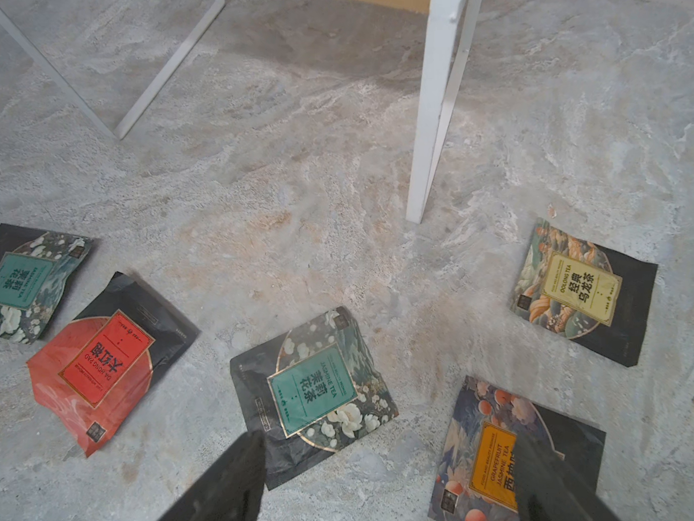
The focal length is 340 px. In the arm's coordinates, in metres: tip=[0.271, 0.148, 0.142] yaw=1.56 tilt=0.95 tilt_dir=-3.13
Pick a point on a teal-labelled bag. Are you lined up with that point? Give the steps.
Teal-labelled bag: pixel (312, 389)
Spot straight below the gripper: (394, 446)
Error right in the picture ≈ -0.055 m
Error up in the picture ≈ 0.030 m
Picture right, in the arm's axes = (cos(yaw), sin(yaw)) = (cos(1.56), sin(1.56)) = (0.011, 1.000)
Picture up, in the arm's axes = (-sin(yaw), cos(yaw)) = (-1.000, 0.011)
Move = error right × picture right + error up × picture up = -0.055 × (0.011, 1.000) + 0.030 × (-1.000, 0.011) = (-0.031, -0.055) m
Goal = tip + move = (0.271, 0.148) + (-0.031, -0.055) = (0.240, 0.093) m
Distance to move = √((-0.031)² + (-0.055)²) = 0.063 m
Lined up (within 0.02 m)? 0.063 ≥ 0.02, so no
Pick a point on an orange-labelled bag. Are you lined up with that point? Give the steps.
Orange-labelled bag: pixel (489, 450)
Spot straight below the gripper: (394, 446)
Error right in the picture ≈ 0.057 m
Error up in the picture ≈ -0.001 m
Picture right, in the arm's axes = (cos(yaw), sin(yaw)) = (cos(1.56), sin(1.56)) = (0.011, 1.000)
Picture up, in the arm's axes = (-sin(yaw), cos(yaw)) = (-1.000, 0.011)
Move = error right × picture right + error up × picture up = 0.057 × (0.011, 1.000) + (-0.001) × (-1.000, 0.011) = (0.002, 0.057) m
Goal = tip + move = (0.271, 0.148) + (0.002, 0.057) = (0.273, 0.205) m
Distance to move = √(0.002² + 0.057²) = 0.057 m
Lined up (within 0.02 m)? 0.057 ≥ 0.02, so no
